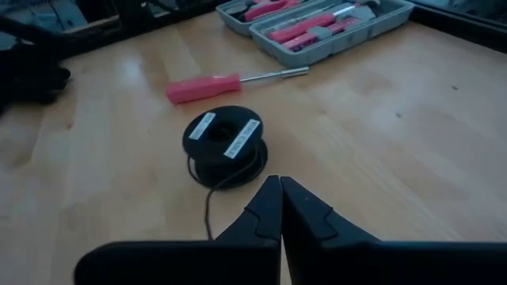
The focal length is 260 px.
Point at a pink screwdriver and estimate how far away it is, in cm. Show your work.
Location: (194, 89)
Edge pixels: (166, 95), (307, 66)
Size in pixels = √((307 - 166)² + (95 - 66)²) = 144 px
Real size ≈ 17.1 cm
Distance = focal length · real size / size in pixels = 260 · 17.1 / 144 = 30.9 cm
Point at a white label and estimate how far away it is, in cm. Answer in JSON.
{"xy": [231, 153], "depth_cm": 19.4}
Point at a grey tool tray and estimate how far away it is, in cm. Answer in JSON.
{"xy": [393, 11], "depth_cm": 33.7}
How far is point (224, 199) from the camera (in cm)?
20.5
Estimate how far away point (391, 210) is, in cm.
17.6
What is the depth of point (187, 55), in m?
0.40
